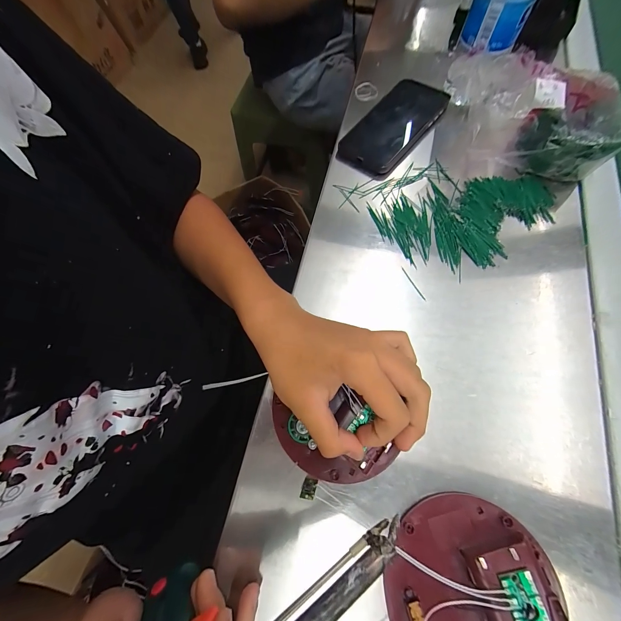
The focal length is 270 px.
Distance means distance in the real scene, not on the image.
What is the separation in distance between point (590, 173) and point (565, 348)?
0.21 metres

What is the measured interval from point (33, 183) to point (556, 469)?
427 millimetres

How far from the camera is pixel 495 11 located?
281 millimetres

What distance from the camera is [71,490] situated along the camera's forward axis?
20.1cm

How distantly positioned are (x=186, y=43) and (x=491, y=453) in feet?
9.00

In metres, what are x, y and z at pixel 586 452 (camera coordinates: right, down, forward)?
(0.233, 0.120, 0.225)

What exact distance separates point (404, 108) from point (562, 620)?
51.1 centimetres

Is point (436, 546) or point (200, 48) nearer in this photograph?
point (436, 546)

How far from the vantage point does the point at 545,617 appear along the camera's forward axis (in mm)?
174

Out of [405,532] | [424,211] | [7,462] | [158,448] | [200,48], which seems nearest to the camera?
[7,462]

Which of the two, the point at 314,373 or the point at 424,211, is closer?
the point at 314,373

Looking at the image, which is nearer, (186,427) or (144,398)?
(144,398)

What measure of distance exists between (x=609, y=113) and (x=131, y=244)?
499 millimetres

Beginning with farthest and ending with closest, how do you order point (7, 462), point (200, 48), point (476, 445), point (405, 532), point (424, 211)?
1. point (200, 48)
2. point (424, 211)
3. point (476, 445)
4. point (405, 532)
5. point (7, 462)

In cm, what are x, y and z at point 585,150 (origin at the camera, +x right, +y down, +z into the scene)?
(28.5, -16.5, 27.7)

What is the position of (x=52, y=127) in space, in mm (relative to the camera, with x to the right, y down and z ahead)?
(-158, -113, 164)

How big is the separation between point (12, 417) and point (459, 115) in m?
0.54

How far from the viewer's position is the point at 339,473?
226 millimetres

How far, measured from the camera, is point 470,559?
7.51 inches

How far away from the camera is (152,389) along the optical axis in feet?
0.83

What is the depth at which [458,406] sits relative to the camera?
244 millimetres

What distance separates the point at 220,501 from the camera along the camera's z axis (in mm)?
348

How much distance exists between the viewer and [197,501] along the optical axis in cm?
33.6
